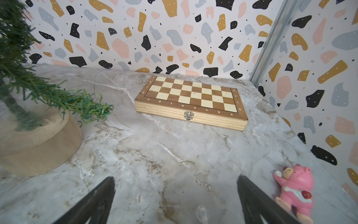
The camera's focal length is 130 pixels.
From the end effector fingertips to the pink toy @ x=296, y=189 it is one hundred seventy-seven millimetres.
For the fingertips to be even with the folded wooden chessboard @ x=191, y=99, the arm must advance two hundred six millimetres.
You point straight at the back tree @ x=67, y=102 after moving one hundred twenty-three millimetres left and thirty-two millimetres up.
